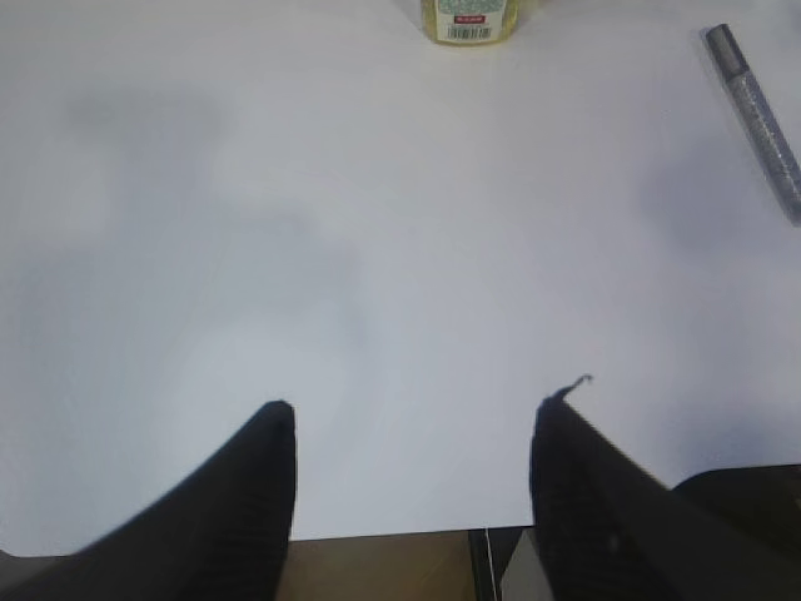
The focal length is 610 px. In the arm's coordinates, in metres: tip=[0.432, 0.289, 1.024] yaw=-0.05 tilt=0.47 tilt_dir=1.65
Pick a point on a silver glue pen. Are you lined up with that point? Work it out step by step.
Silver glue pen: at (757, 119)
Going straight down, the gripper lands at: (433, 375)
Offset right in the image: about 0.193 m
Offset up in the image: about 0.155 m
Image right, in the arm's axes = (cos(yaw), sin(yaw)) = (cos(-0.05), sin(-0.05)) = (0.999, -0.050)
Image up, in the arm's axes = (-sin(yaw), cos(yaw)) = (0.050, 0.999)
Move = offset right * image right + offset up * image up = 0.193 * (0.999, -0.050) + 0.155 * (0.050, 0.999) = (0.201, 0.145) m
Goal = tip + move = (0.432, 0.289) + (0.201, 0.145) = (0.633, 0.434) m
Length of the move = sqrt(0.201^2 + 0.145^2) = 0.248 m
Lined up (within 0.02 m)? 0.248 >= 0.02, so no
